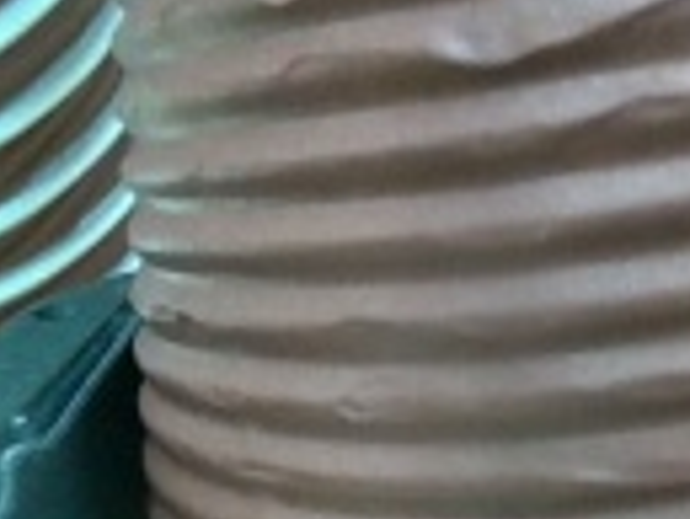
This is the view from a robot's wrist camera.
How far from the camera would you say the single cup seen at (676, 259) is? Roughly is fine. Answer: The estimated depth of the single cup seen at (676, 259) from the camera is 5 centimeters.
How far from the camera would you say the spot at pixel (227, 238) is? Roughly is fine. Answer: The estimated depth of the spot at pixel (227, 238) from the camera is 6 centimeters.
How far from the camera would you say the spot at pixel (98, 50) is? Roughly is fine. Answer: The estimated depth of the spot at pixel (98, 50) from the camera is 17 centimeters.
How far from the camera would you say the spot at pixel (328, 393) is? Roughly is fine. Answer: The estimated depth of the spot at pixel (328, 393) from the camera is 6 centimeters.
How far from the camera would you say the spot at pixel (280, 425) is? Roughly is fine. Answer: The estimated depth of the spot at pixel (280, 425) from the camera is 6 centimeters.
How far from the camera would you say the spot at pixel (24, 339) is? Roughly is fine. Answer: The estimated depth of the spot at pixel (24, 339) from the camera is 9 centimeters.
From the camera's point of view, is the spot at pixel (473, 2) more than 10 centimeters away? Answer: No
